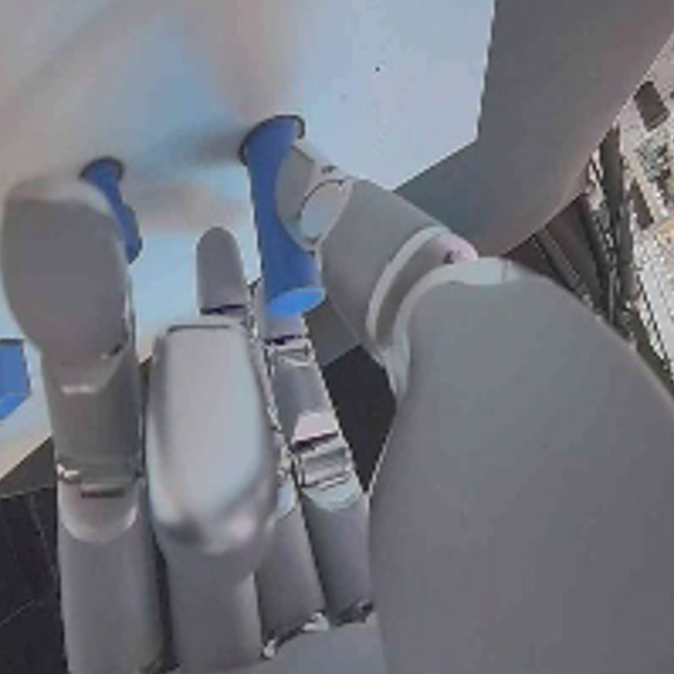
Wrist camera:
What depth does the camera see the surface at (120, 93) at? Roughly is fine. Reply in plain English. Relative to the camera, the surface at (120, 93) sits at a depth of 9 cm.
How distant is the surface at (560, 15) from the surface at (72, 8)? Roughly is fine. Reply in plain English. Taking depth into account, the surface at (72, 8) and the surface at (560, 15) are 17 cm apart.
At what distance from the camera does the surface at (658, 194) appear? Roughly is fine. Reply in plain English. The image puts the surface at (658, 194) at a depth of 258 cm.
Along the viewing direction, how far away is the surface at (1, 387)? Roughly is fine. Reply in plain English. The surface at (1, 387) sits 14 cm from the camera.
For this image, determine the depth of the surface at (52, 127). Roughly is fine. Reply in plain English. The z-distance from the camera to the surface at (52, 127) is 9 cm.
Estimate the camera's range to the surface at (560, 15). Roughly is fine. Reply in plain English. The depth of the surface at (560, 15) is 15 cm.
How much more depth does the surface at (408, 49) have than the surface at (72, 8)? Roughly is fine. Reply in plain English. In this image, the surface at (408, 49) is behind the surface at (72, 8) by roughly 6 cm.
Distance between the surface at (52, 127) and the surface at (1, 387) please
Roughly is fine. Reply in plain English. As the crow flies, the surface at (52, 127) to the surface at (1, 387) is 9 cm.
